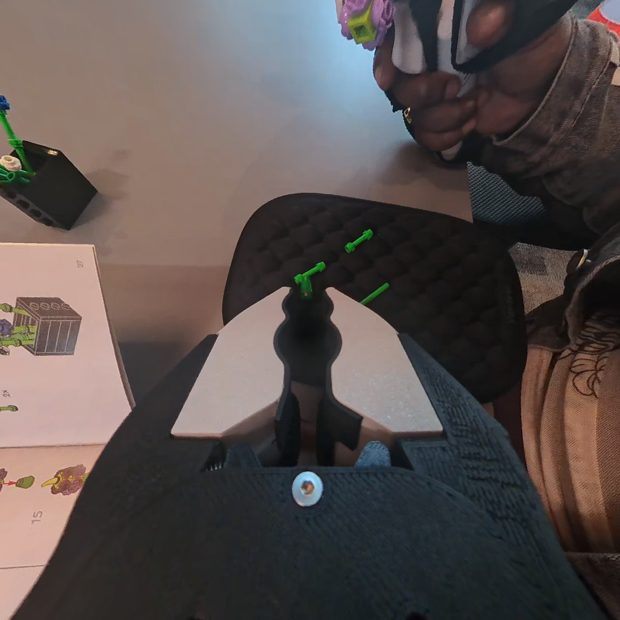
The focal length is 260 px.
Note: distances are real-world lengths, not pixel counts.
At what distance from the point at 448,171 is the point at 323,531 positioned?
0.253 meters

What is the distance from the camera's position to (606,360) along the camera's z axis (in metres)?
0.174

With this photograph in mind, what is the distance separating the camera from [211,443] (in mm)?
62

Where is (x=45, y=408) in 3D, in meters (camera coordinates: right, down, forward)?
(-0.123, 0.046, 0.121)

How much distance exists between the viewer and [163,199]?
18.7 cm

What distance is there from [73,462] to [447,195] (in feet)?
0.945

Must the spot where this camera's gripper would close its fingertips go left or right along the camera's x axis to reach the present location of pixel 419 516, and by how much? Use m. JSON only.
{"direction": "right", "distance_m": 0.020}

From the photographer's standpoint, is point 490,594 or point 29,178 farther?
point 29,178

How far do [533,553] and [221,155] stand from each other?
0.252 meters

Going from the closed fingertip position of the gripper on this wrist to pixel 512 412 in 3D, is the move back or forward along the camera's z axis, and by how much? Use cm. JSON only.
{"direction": "forward", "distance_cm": 4.6}

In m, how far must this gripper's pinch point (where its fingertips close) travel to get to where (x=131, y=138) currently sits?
0.197

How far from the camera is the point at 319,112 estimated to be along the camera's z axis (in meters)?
0.227

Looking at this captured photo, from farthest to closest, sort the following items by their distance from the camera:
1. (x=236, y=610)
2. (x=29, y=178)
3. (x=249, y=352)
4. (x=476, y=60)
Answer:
1. (x=29, y=178)
2. (x=476, y=60)
3. (x=249, y=352)
4. (x=236, y=610)

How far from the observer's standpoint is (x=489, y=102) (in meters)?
0.167

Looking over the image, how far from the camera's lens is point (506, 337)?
0.488 feet

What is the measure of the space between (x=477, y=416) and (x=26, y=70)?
0.395 metres

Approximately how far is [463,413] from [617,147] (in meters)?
0.248

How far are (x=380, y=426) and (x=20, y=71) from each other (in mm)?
380

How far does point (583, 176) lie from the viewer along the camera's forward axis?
7.80 inches

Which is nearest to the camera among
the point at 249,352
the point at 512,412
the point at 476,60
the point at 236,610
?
the point at 236,610

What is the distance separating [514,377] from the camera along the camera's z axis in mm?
145

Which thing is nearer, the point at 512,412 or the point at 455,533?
the point at 455,533

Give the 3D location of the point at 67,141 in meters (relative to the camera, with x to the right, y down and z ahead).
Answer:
(-0.185, -0.128, 0.198)

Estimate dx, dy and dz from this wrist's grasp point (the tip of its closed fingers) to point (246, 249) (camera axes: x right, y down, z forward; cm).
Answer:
(-3.8, -2.7, 1.5)

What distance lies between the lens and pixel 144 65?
0.761ft

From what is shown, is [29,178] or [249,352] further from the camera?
[29,178]

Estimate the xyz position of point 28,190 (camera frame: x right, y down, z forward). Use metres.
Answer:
(-0.159, -0.068, 0.147)
